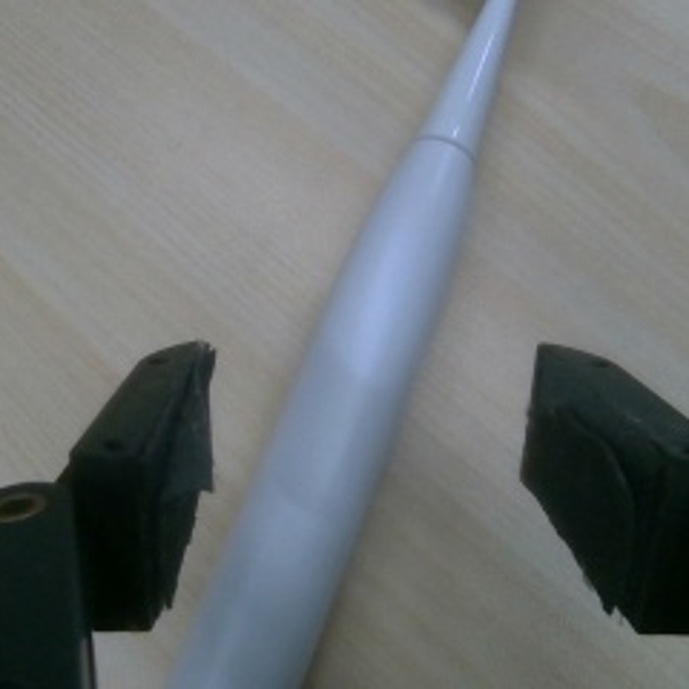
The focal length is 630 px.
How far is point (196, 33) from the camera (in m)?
0.180
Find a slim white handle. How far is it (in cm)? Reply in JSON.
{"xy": [251, 644], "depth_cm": 12.9}
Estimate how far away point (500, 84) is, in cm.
17.0
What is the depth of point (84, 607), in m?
0.055
